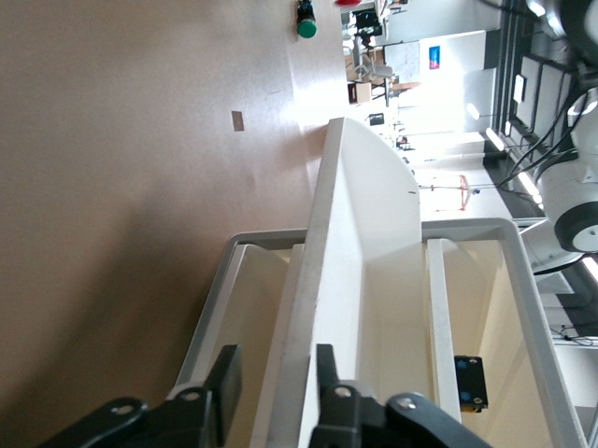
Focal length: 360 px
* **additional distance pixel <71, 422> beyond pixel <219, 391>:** 0.085 m.
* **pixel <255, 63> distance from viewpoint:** 0.507 m.
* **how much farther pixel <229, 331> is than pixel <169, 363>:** 0.053 m.
